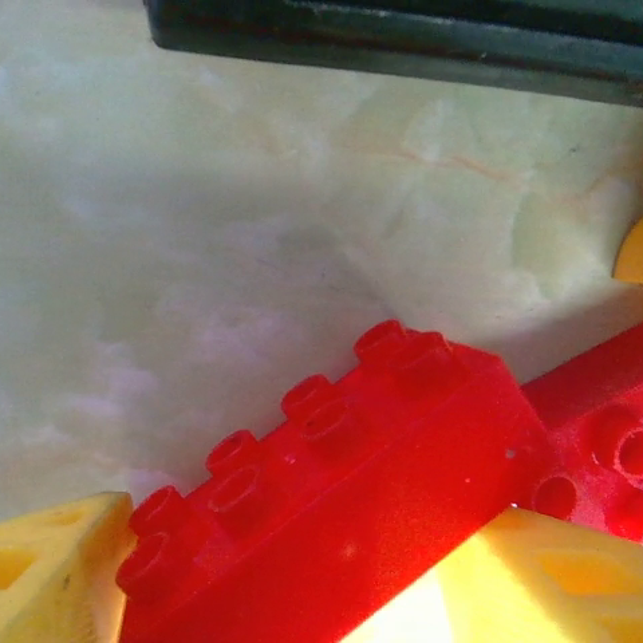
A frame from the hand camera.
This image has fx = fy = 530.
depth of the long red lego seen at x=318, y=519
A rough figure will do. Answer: Approximately 7 cm
